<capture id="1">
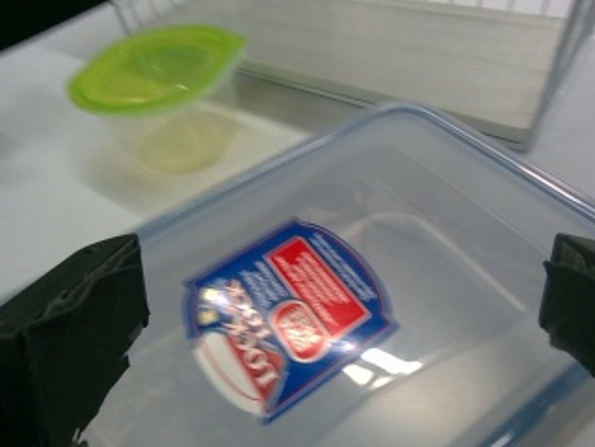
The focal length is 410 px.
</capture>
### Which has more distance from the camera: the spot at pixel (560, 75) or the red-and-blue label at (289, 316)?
The spot at pixel (560, 75).

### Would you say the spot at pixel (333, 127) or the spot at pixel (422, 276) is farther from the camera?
The spot at pixel (333, 127).

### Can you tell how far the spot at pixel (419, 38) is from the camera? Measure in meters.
About 0.318 metres.

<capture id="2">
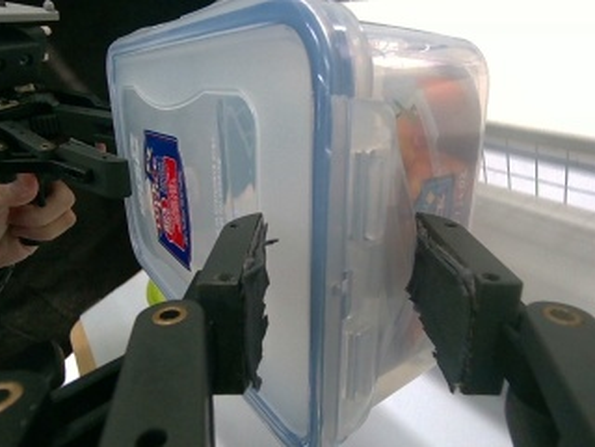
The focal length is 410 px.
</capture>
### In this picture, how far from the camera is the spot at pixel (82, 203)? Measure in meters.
About 1.179 metres.

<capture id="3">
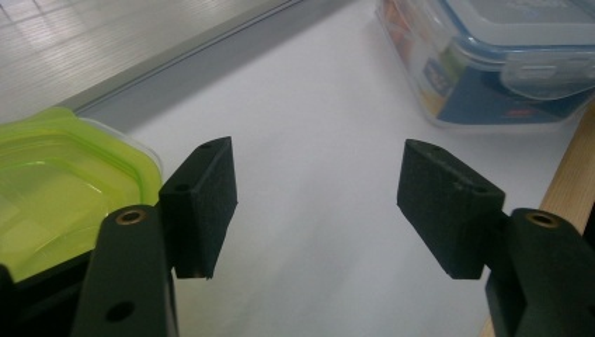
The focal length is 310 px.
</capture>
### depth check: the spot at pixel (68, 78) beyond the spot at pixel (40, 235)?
Yes.

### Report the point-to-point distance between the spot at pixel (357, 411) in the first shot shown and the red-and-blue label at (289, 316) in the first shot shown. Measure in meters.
About 0.076 metres.

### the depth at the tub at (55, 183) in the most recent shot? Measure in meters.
About 0.177 metres.

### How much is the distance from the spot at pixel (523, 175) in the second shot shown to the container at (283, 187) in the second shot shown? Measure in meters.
About 0.366 metres.

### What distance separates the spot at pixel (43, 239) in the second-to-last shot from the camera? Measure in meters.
About 0.310 metres.

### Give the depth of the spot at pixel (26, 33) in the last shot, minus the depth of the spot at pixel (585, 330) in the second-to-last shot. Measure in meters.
0.178 metres.

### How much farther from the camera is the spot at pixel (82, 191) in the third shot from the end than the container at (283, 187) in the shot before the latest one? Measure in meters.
0.176 metres.

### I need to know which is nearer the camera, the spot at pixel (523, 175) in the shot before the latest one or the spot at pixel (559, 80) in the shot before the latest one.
The spot at pixel (523, 175) in the shot before the latest one.

